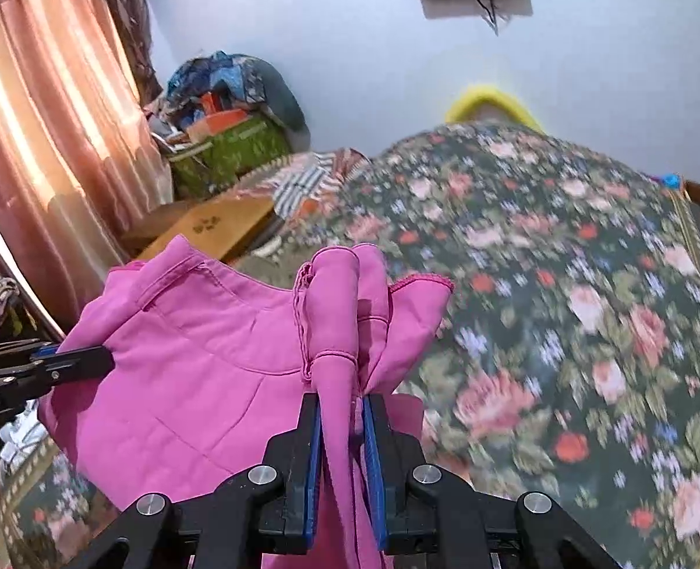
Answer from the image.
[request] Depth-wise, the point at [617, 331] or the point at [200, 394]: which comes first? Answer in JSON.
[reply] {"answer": "point at [200, 394]"}
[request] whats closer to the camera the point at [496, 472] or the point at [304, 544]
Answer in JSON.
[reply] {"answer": "point at [304, 544]"}
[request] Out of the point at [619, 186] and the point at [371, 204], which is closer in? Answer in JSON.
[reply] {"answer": "point at [619, 186]"}
